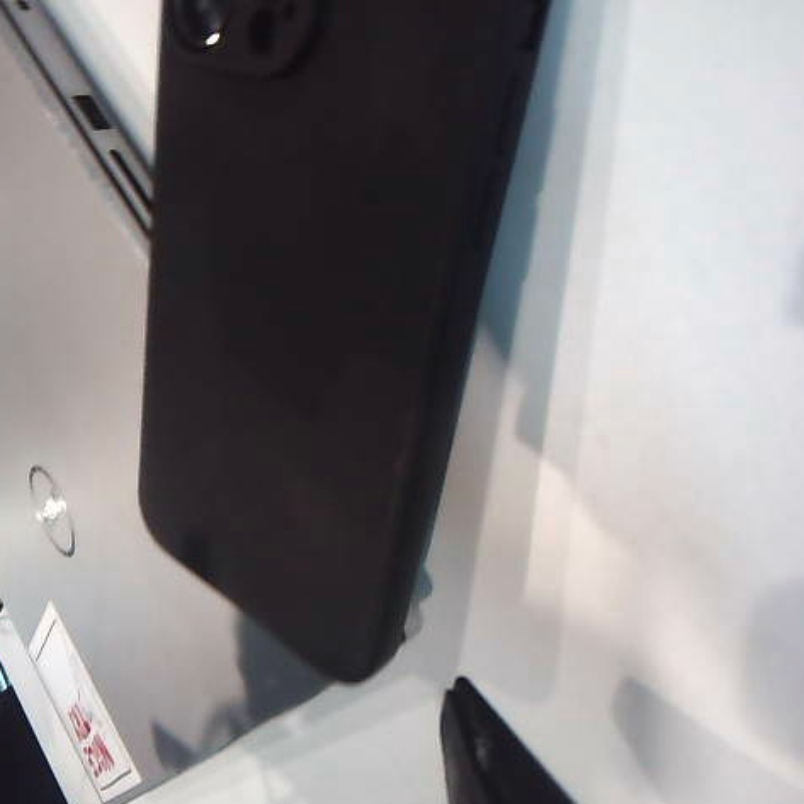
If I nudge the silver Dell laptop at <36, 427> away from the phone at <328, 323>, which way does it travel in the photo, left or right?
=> left
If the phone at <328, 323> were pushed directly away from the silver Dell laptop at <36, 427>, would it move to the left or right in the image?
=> right
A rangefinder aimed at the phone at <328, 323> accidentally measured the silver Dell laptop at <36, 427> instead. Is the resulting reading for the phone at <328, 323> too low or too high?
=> too high
